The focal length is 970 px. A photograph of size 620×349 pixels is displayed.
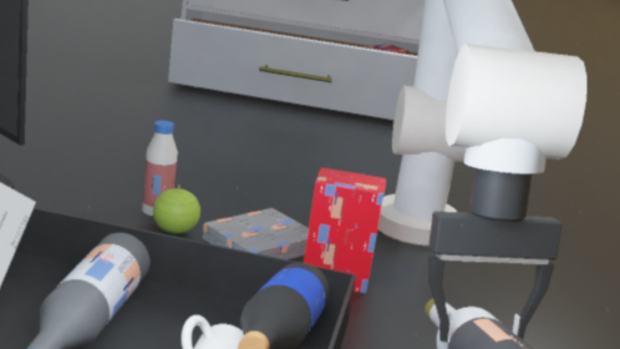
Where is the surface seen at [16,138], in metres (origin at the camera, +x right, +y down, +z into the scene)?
(-0.422, -0.052, 1.378)

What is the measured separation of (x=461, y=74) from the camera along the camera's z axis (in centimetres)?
105.7

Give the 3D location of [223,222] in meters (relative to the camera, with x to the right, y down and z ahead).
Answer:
(-0.134, 0.074, 1.499)

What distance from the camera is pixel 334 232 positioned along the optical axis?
137.7 centimetres

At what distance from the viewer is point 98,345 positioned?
1.160 meters

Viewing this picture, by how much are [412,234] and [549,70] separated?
60.0 cm

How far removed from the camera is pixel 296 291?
1.127m

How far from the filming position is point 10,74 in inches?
53.47

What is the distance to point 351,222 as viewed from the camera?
1369mm

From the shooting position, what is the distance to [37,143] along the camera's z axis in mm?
1789

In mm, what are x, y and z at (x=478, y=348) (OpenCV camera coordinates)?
(176, 182, 1034)

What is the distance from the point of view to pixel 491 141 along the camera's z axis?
3.405 feet

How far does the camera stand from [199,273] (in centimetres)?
132.0
